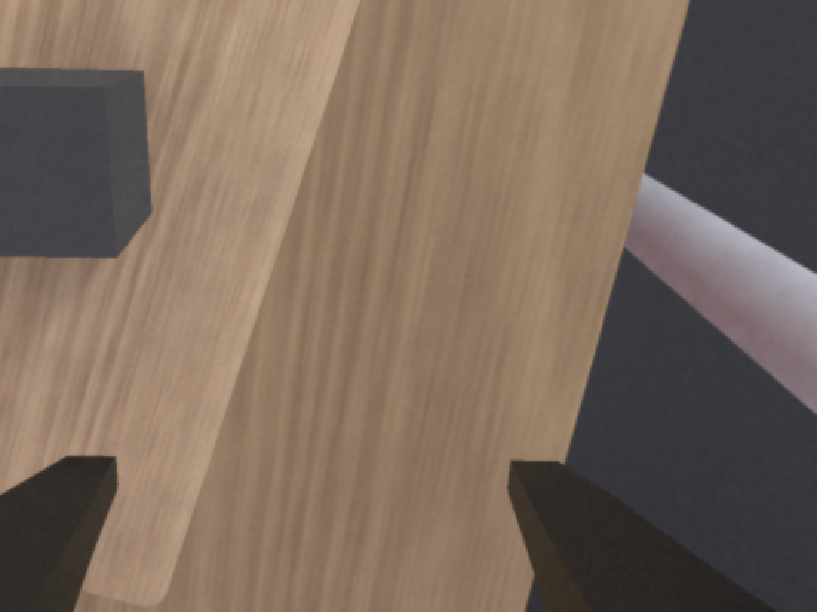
(1) Hey, is the cube within 21 cm of your fingertips right now? Return a boolean.
Solution: true
(2) How far left/right must the TCP travel to sit in line with pixel 401,440? (Unit: centimetres) No need to be exact.
Solution: right by 3
(3) What direction, left or right, puts the gripper in line with pixel 0,239?
Solution: left
(4) What is the depth value of pixel 0,239? (Unit: centimetres) No need to be exact.
Solution: 23
